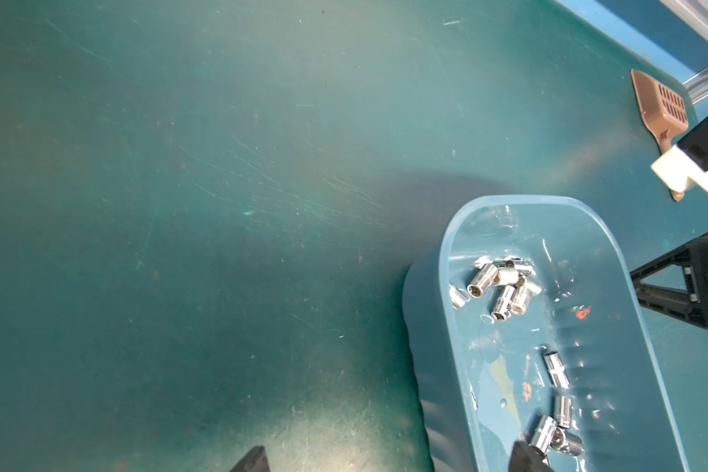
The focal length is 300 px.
If I wanted my jaws lined up with the small shiny steel socket seen at (485, 278), how far would I slide sideways, in millimeters? No need to be exact. Number only. Count right as positive.
68
Right or left: which way to slide the gripper toward the small chrome socket seen at (500, 313)?
right
Give the along-axis distance from the fingertip plane to the small chrome socket seen at (500, 313). I need it in millimeters. No need to be exact. Number only.
117
